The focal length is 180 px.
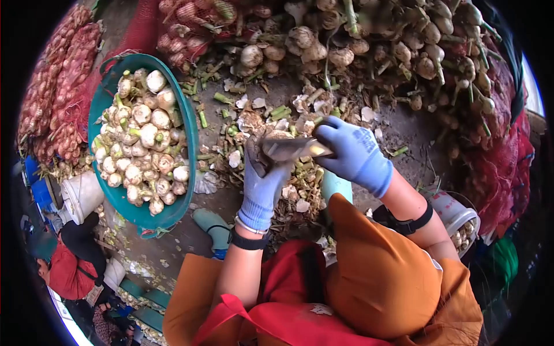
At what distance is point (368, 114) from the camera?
0.442 m

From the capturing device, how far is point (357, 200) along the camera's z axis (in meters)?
0.542

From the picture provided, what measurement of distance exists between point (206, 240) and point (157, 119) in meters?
0.534

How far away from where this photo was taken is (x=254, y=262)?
0.285 meters

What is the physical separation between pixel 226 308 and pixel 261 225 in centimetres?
14.1

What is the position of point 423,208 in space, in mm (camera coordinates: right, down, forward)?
(243, 58, 229)

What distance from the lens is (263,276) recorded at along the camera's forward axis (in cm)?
39.9

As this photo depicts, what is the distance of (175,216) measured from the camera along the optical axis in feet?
1.349

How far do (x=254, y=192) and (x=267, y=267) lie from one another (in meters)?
0.293

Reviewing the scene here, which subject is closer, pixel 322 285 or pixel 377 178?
pixel 377 178

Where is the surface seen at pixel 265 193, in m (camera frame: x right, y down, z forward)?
(-0.024, 0.027, 0.253)

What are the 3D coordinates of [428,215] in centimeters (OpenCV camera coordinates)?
(25.5, 7.2, 22.5)

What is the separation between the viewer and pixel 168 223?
0.417 metres

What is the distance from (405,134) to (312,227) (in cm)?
42.4

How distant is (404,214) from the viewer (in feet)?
0.783

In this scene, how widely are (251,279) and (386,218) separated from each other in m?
0.277

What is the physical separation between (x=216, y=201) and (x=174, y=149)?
244 millimetres

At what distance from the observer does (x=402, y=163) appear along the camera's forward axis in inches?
19.26

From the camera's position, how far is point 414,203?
0.231 m
